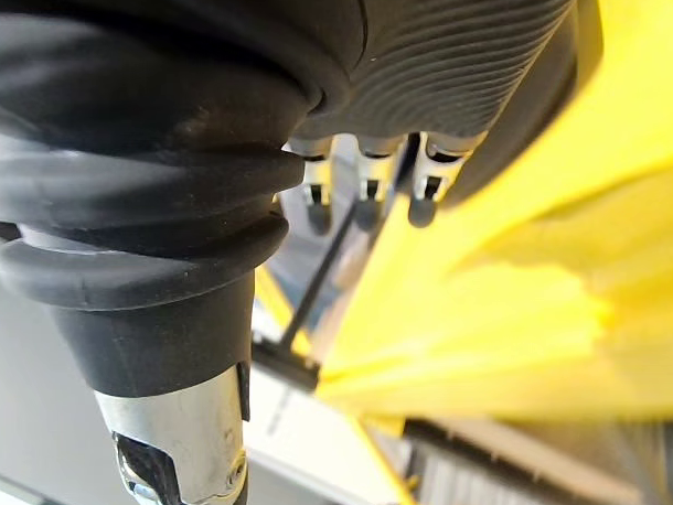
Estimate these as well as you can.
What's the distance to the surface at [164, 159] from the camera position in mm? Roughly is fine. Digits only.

50

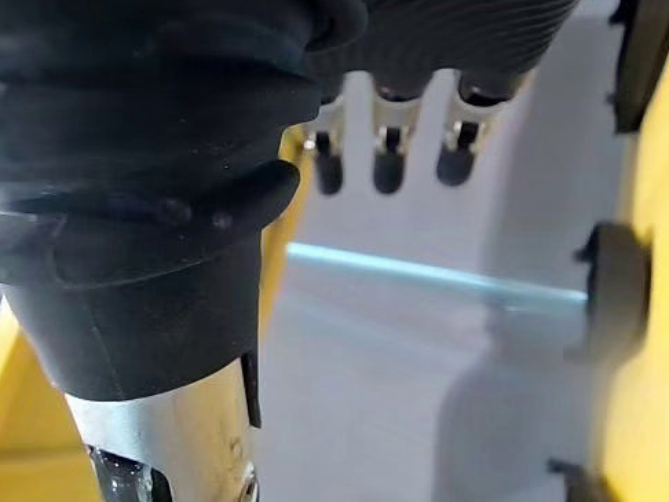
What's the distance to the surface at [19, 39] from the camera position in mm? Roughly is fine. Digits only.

45

